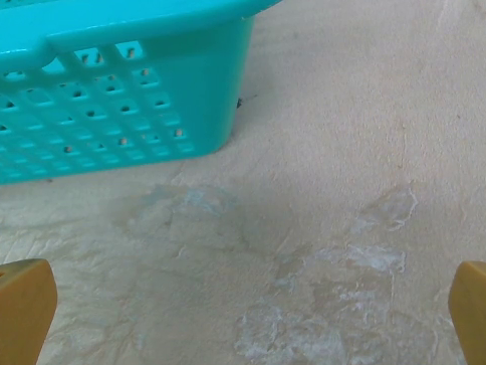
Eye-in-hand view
Operator: Which side would I find the teal basket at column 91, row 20 on relative to my fingers, left or right? Format: JSON
Robot: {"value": "left"}
Operator: In the direction the gripper is pointing, how far off is the teal basket? Use mm. No need to be exact. Format: JSON
Robot: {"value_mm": 11}
